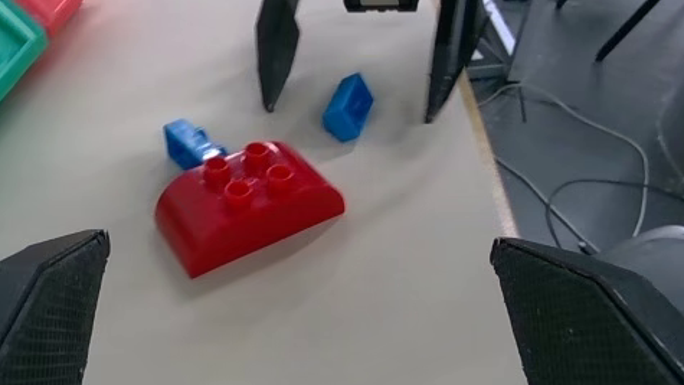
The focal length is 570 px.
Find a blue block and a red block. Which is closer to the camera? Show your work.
Blue block: at (346, 111), depth ≈ 25.3 cm
Red block: at (241, 202), depth ≈ 19.6 cm
Compare the depths: 19.6 < 25.3
Closer to the camera: red block
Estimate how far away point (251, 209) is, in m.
0.199
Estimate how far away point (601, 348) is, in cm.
7.1
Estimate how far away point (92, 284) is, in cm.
9.3
